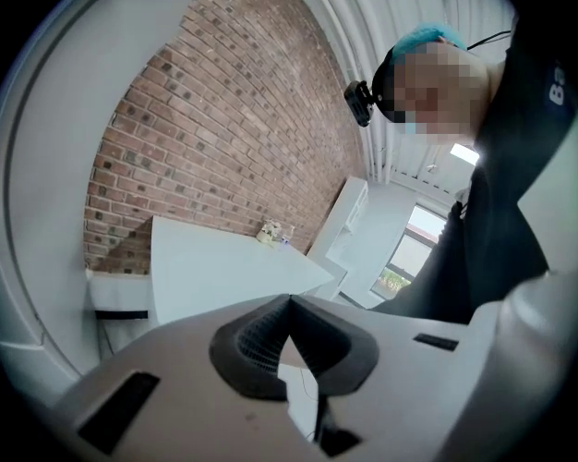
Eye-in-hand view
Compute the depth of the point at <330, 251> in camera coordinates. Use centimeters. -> 190.7 centimeters
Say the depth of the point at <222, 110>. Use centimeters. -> 52.2 centimeters
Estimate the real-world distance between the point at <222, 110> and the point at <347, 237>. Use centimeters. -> 254.0 centimeters
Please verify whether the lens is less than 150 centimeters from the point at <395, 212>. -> no
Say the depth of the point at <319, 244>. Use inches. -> 74.6 inches
